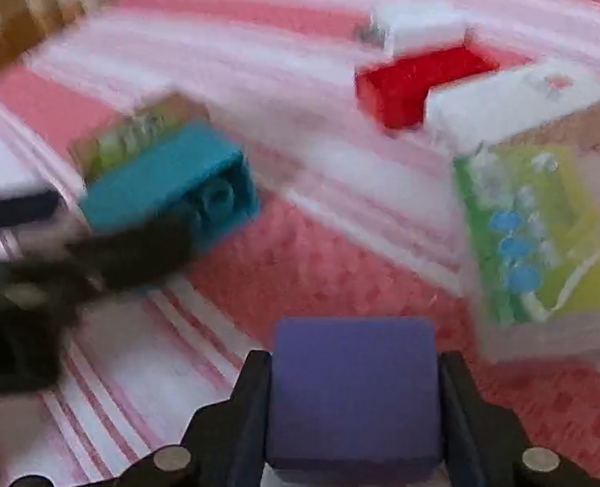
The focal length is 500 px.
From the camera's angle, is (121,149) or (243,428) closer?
(243,428)

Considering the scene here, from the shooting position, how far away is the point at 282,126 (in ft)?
0.795

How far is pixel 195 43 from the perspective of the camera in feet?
1.151

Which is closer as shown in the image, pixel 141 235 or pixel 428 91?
pixel 141 235

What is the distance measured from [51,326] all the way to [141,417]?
0.074 m

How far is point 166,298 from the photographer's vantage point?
180mm

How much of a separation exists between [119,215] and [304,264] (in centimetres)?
6.9

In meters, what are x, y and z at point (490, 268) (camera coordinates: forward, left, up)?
(0.128, -0.052, -0.007)

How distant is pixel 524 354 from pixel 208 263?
119 mm

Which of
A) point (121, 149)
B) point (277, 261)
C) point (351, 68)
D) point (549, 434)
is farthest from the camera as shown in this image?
point (351, 68)

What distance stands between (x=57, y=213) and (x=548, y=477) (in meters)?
0.214

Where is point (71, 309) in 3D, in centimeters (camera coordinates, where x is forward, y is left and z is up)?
(9.8, 4.9, -1.4)

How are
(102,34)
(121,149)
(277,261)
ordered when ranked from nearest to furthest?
(277,261) < (121,149) < (102,34)

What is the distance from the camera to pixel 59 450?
0.469ft

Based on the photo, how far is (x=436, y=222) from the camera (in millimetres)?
178

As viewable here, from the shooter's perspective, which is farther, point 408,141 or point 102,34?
point 102,34

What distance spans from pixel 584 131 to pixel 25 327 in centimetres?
20.4

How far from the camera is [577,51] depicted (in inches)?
9.75

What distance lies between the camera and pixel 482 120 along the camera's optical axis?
175 mm

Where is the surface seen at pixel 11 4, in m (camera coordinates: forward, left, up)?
(0.878, 0.663, 0.525)

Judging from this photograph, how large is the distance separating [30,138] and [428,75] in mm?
267

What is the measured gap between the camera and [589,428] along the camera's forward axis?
0.372 feet

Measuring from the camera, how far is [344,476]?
0.104m
